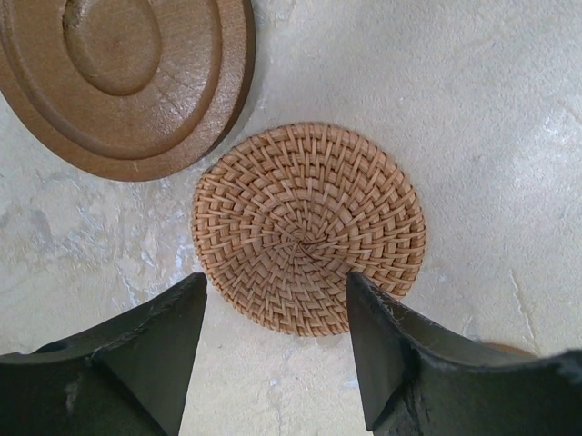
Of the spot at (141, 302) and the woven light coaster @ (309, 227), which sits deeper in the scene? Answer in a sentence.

Seen from the camera, of the spot at (141, 302) and the woven light coaster @ (309, 227) the further one is the spot at (141, 302).

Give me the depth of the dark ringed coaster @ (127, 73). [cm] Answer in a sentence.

The dark ringed coaster @ (127, 73) lies at roughly 13.6 cm from the camera.

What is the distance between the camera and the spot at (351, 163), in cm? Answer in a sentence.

The spot at (351, 163) appears at a camera distance of 13.6 cm.

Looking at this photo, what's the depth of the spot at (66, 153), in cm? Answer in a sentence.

Looking through the camera, the spot at (66, 153) is about 14.8 cm away.

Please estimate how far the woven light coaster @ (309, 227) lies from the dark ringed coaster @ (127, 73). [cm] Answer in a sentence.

The straight-line distance between the woven light coaster @ (309, 227) and the dark ringed coaster @ (127, 73) is 9.3 cm.

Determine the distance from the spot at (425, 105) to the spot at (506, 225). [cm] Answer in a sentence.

Between the spot at (425, 105) and the spot at (506, 225), the distance is 5.8 cm.

